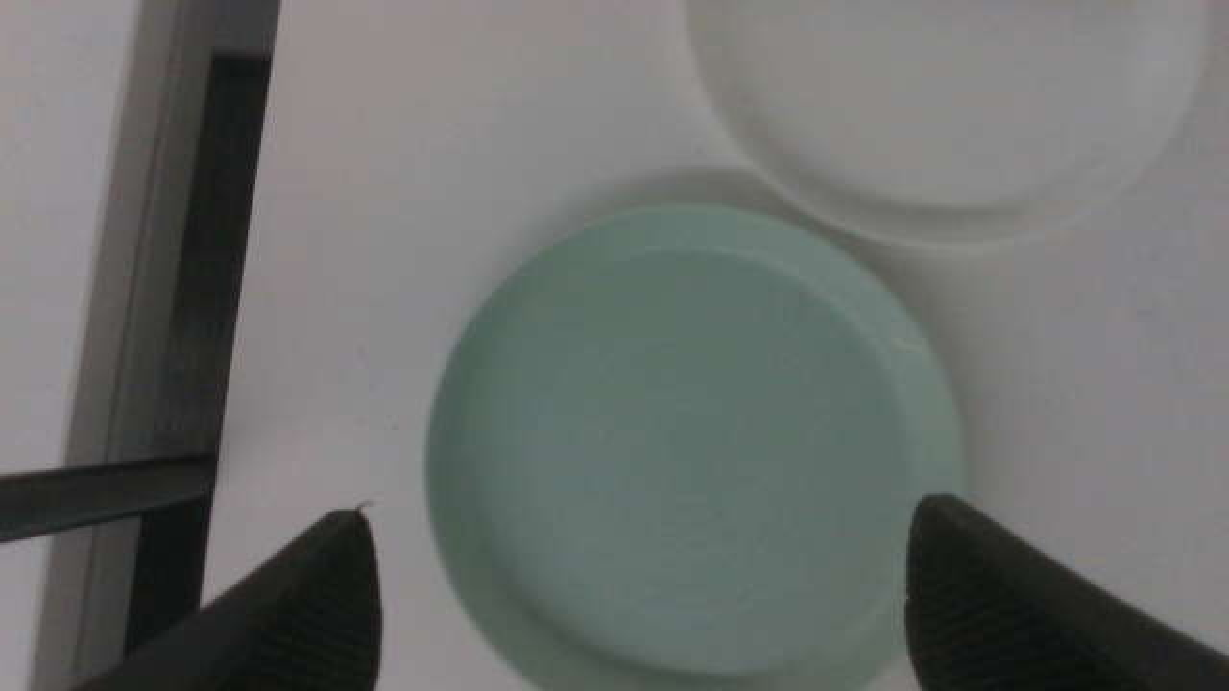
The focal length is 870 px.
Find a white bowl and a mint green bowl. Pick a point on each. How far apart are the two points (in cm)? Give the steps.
White bowl: at (953, 106), depth ≈ 32.6 cm
Mint green bowl: at (696, 448), depth ≈ 31.3 cm
Difference in the image plane ≈ 15.9 cm
Depth difference = 32.6 - 31.3 = 1.3 cm
Straight-line distance = √(difference in the image plane² + depth difference²) = √(15.9² + 1.3²) = 16.0 cm
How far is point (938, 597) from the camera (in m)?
0.108
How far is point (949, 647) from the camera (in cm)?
10.6
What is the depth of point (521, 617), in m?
0.304
